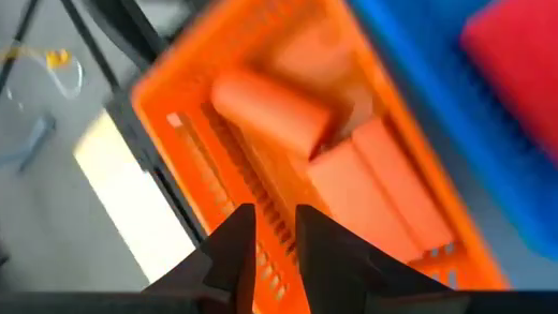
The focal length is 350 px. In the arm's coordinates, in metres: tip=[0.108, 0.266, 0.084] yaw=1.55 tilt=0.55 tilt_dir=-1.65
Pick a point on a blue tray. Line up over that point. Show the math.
Blue tray: at (413, 1)
Spot straight below the gripper: (338, 167)
Gap right in the image ≈ 0.021 m
Gap up in the image ≈ 0.069 m
Image right, in the arm's axes = (cos(yaw), sin(yaw)) = (cos(1.55), sin(1.55)) = (0.021, 1.000)
Image up, in the arm's axes = (-sin(yaw), cos(yaw)) = (-1.000, 0.021)
Move = gap right × image right + gap up × image up = 0.021 × (0.021, 1.000) + 0.069 × (-1.000, 0.021) = (-0.069, 0.022) m
Goal = tip + move = (0.108, 0.266) + (-0.069, 0.022) = (0.039, 0.288) m
Length of the move = √((-0.069)² + 0.022²) = 0.072 m
Lined up to begin with (within 0.02 m)? 0.072 ≥ 0.02, so no
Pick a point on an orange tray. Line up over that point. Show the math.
Orange tray: at (278, 28)
Spot straight below the gripper: (338, 167)
Gap right in the image ≈ -0.043 m
Gap up in the image ≈ 0.062 m
Image right, in the arm's axes = (cos(yaw), sin(yaw)) = (cos(1.55), sin(1.55)) = (0.021, 1.000)
Image up, in the arm's axes = (-sin(yaw), cos(yaw)) = (-1.000, 0.021)
Move = gap right × image right + gap up × image up = -0.043 × (0.021, 1.000) + 0.062 × (-1.000, 0.021) = (-0.063, -0.042) m
Goal = tip + move = (0.108, 0.266) + (-0.063, -0.042) = (0.045, 0.224) m
Length of the move = √((-0.063)² + (-0.042)²) = 0.076 m
Lined up to begin with (within 0.02 m)? 0.076 ≥ 0.02, so no
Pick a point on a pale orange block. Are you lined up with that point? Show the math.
Pale orange block: at (380, 151)
Spot straight below the gripper: (338, 167)
Gap right in the image ≈ 0.018 m
Gap up in the image ≈ 0.012 m
Image right, in the arm's axes = (cos(yaw), sin(yaw)) = (cos(1.55), sin(1.55)) = (0.021, 1.000)
Image up, in the arm's axes = (-sin(yaw), cos(yaw)) = (-1.000, 0.021)
Move = gap right × image right + gap up × image up = 0.018 × (0.021, 1.000) + 0.012 × (-1.000, 0.021) = (-0.012, 0.018) m
Goal = tip + move = (0.108, 0.266) + (-0.012, 0.018) = (0.096, 0.284) m
Length of the move = √((-0.012)² + 0.018²) = 0.022 m
Lined up (within 0.02 m)? 0.022 ≥ 0.02, so no
